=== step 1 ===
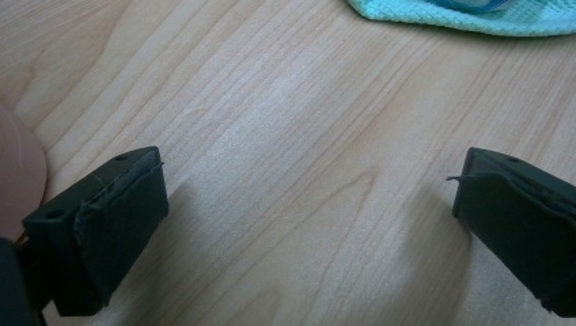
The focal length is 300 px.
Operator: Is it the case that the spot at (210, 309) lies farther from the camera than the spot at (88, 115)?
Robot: No
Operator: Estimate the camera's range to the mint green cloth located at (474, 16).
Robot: About 11.9 cm
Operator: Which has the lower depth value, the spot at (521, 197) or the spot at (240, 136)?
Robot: The spot at (521, 197)
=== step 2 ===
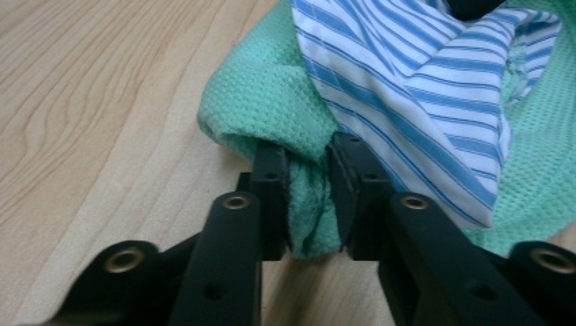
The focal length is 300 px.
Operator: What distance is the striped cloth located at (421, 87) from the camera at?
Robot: About 10.9 cm
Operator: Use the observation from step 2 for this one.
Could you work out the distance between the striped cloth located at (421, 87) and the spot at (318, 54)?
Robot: About 4.2 cm
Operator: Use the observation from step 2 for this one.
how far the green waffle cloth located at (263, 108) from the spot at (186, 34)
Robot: About 8.0 cm
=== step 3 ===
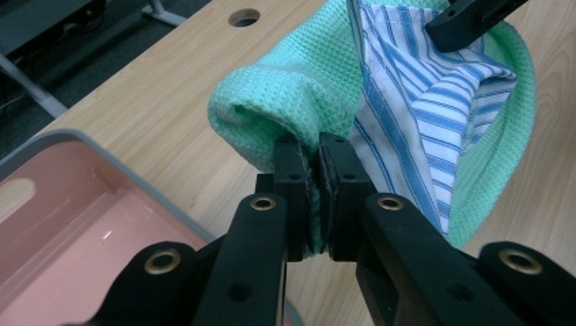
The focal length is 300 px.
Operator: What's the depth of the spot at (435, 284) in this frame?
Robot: About 5.0 cm
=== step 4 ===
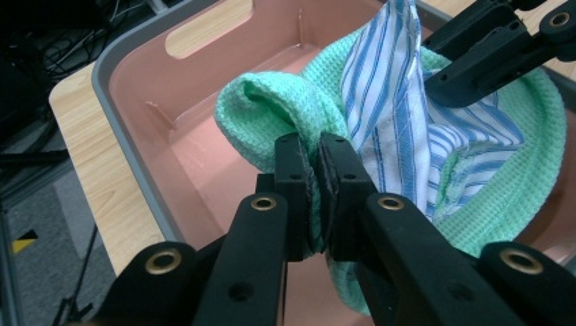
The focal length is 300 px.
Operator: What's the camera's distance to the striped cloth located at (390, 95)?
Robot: About 10.5 cm
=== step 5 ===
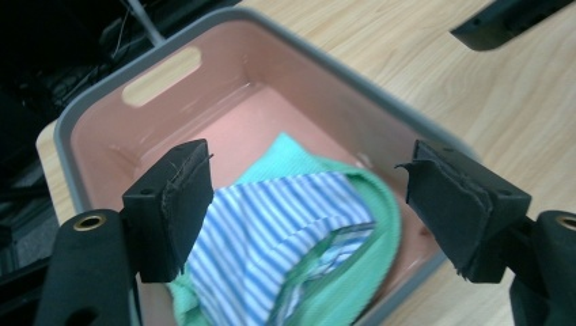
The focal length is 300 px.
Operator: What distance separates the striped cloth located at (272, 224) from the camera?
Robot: About 21.6 cm
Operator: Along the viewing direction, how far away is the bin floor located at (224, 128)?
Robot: About 30.9 cm
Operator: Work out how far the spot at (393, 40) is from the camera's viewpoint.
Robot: About 33.2 cm
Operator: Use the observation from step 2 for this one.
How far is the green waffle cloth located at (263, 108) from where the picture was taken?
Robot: About 9.0 cm
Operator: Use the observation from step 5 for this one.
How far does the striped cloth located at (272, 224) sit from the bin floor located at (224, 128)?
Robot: About 13.5 cm
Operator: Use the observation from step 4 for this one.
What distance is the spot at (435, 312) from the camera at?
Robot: About 4.5 cm
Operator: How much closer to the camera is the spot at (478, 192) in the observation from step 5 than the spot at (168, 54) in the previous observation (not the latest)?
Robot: 16.4 cm
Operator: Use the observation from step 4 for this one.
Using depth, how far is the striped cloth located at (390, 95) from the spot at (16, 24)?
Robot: About 194.6 cm
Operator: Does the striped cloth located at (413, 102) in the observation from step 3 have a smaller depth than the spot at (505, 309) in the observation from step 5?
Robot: Yes
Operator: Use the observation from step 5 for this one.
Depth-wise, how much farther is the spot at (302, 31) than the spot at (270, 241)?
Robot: About 16.4 cm
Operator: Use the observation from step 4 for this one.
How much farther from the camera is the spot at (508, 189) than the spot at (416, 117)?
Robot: About 3.1 cm
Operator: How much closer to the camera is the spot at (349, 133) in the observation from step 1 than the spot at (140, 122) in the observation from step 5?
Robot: 18.2 cm
